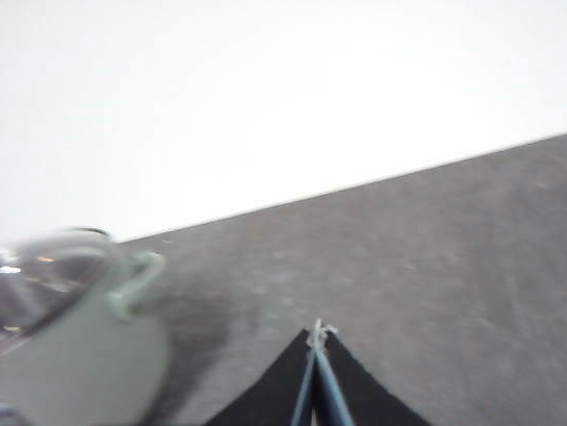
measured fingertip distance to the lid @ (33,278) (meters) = 0.402
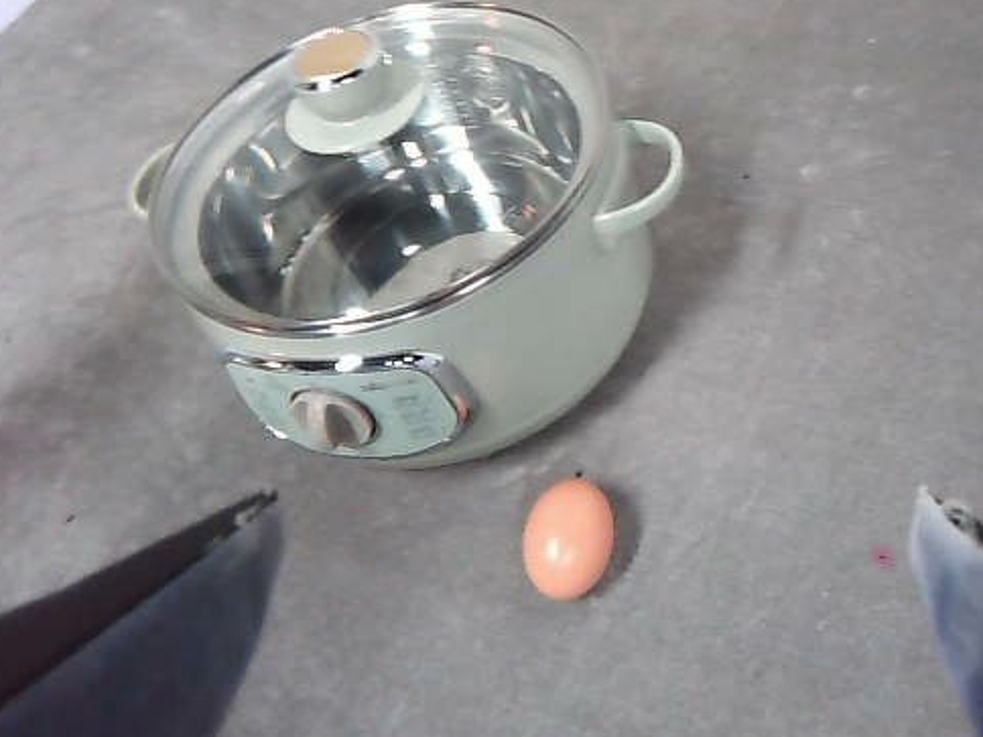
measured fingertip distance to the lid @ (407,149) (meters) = 0.419
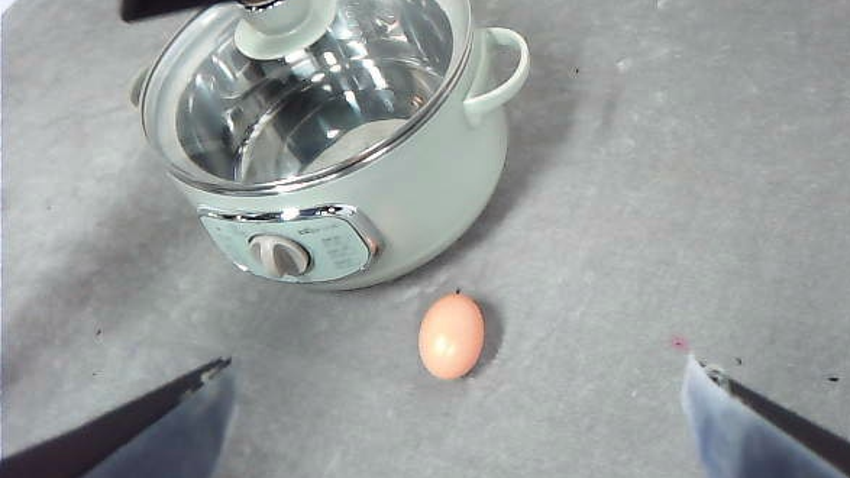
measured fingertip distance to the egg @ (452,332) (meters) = 0.285
